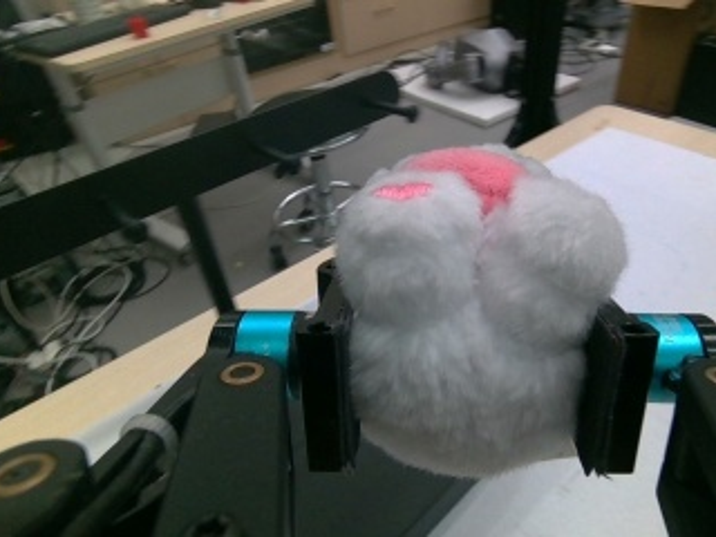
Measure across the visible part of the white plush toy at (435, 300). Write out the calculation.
Real size ≈ 3.9 cm
Opposite edges: (340, 274), (582, 340)
Apparent size = √((582 − 340)² + (340 − 274)²) = 251 px
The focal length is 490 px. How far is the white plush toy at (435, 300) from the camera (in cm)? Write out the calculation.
Distance from the camera = focal length × real size / apparent size = 490 × 3.9 / 251 = 7.6 cm
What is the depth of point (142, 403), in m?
0.342
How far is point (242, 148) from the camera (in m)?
0.222
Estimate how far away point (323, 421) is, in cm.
7.5
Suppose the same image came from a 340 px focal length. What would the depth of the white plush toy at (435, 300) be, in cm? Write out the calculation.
Distance from the camera = focal length × real size / apparent size = 340 × 3.9 / 251 = 5.3 cm
